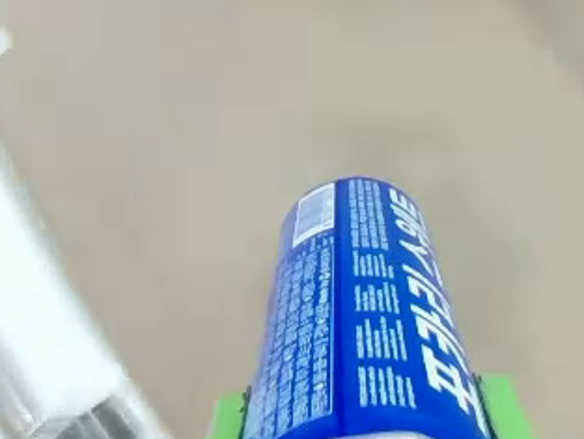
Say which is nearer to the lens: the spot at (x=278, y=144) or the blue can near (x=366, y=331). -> blue can near (x=366, y=331)
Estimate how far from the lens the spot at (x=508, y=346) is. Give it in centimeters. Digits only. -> 42.3
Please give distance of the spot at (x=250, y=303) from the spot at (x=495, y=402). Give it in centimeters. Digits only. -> 32.5
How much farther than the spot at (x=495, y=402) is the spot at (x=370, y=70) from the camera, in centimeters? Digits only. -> 30.7
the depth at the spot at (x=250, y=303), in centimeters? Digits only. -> 44.2
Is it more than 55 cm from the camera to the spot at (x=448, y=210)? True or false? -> False
